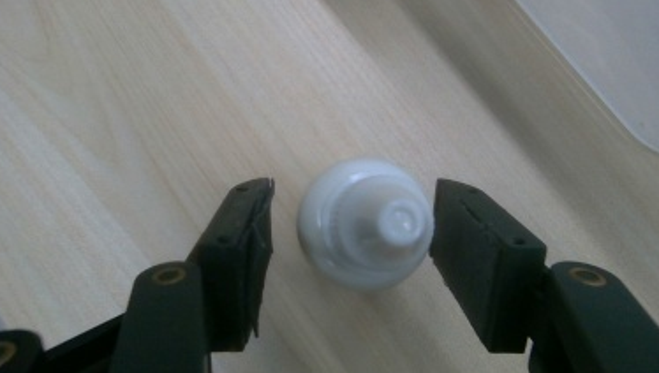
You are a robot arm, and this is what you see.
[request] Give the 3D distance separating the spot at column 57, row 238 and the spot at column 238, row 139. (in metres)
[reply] 0.073m
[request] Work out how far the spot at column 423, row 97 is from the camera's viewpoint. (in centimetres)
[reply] 14.1cm
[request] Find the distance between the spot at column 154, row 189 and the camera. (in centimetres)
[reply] 13.4cm
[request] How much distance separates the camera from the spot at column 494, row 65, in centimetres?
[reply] 14.3cm
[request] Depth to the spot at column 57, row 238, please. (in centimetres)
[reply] 13.1cm
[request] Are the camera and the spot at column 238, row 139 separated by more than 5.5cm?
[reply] yes
